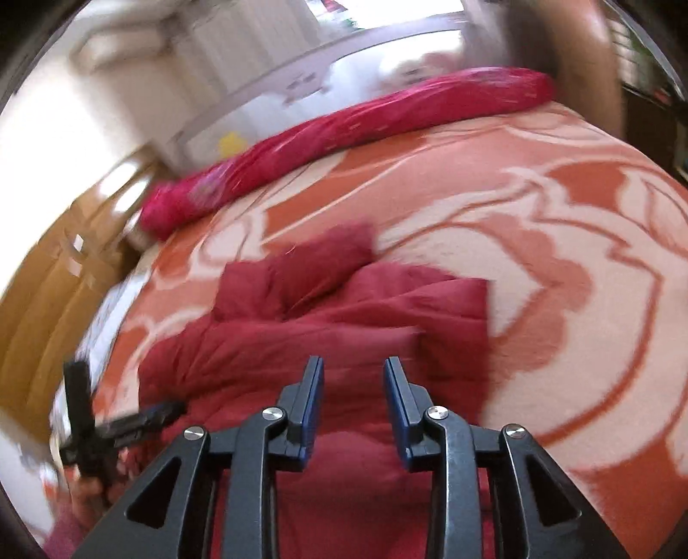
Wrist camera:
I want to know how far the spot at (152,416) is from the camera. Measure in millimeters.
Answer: 204 mm
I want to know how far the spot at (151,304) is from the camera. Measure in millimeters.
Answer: 616 mm
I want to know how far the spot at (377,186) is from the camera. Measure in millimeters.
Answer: 495 mm
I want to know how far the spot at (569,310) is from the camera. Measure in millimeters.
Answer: 193 mm
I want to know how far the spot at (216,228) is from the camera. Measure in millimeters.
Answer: 758 mm
